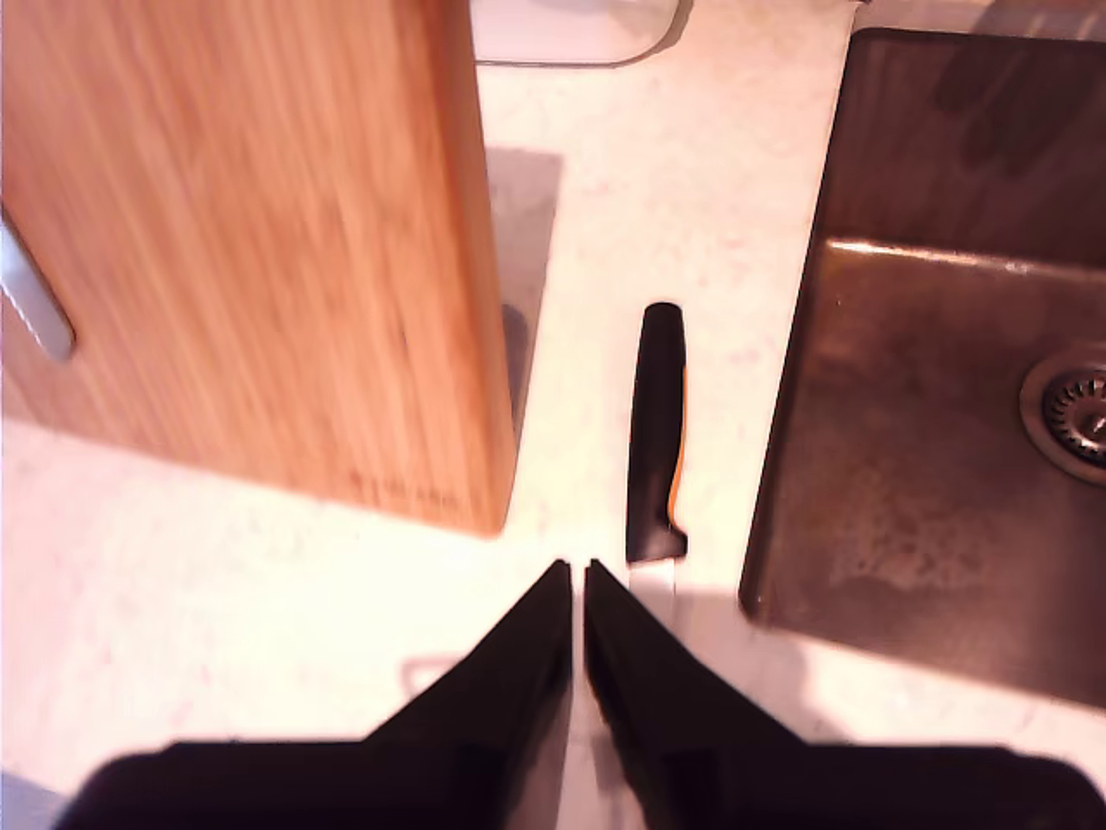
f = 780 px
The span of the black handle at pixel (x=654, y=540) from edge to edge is 2.1 cm.
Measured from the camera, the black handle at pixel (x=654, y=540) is 31.4 cm away.
